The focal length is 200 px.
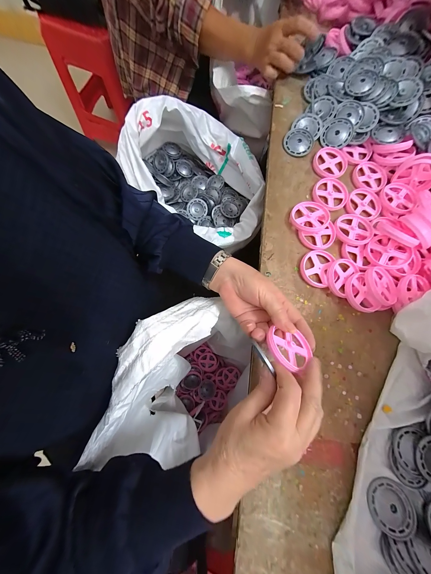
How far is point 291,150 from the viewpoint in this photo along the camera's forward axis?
0.393 metres

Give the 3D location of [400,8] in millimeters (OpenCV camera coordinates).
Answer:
(386, -582, 417)

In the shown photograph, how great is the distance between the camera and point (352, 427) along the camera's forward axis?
0.987ft

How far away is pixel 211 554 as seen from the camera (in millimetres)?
703

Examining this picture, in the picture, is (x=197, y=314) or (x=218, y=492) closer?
(x=218, y=492)

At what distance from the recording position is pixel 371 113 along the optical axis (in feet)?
1.283

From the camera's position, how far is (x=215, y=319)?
305 mm

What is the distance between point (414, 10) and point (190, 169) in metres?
0.561

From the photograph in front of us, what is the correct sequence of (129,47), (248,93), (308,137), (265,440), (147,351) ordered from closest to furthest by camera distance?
(265,440)
(147,351)
(308,137)
(248,93)
(129,47)

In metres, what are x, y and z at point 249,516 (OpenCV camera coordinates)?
(0.045, 0.304, 0.264)

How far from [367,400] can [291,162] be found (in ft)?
1.436

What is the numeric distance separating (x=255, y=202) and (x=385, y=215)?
0.825 feet

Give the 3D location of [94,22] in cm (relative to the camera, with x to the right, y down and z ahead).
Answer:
(-40.3, -88.4, 66.8)

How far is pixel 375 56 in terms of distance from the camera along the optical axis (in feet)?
1.320

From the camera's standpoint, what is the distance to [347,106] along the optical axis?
389mm

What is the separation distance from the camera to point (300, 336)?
10.52 inches

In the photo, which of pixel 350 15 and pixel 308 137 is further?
pixel 350 15

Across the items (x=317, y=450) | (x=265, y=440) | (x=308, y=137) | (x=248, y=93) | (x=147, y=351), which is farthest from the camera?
(x=248, y=93)

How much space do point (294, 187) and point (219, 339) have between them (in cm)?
42.8

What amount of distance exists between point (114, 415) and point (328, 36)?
2.730 ft

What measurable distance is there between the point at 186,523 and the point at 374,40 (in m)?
0.853

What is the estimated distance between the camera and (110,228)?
0.812ft

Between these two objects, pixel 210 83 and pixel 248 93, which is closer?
pixel 248 93
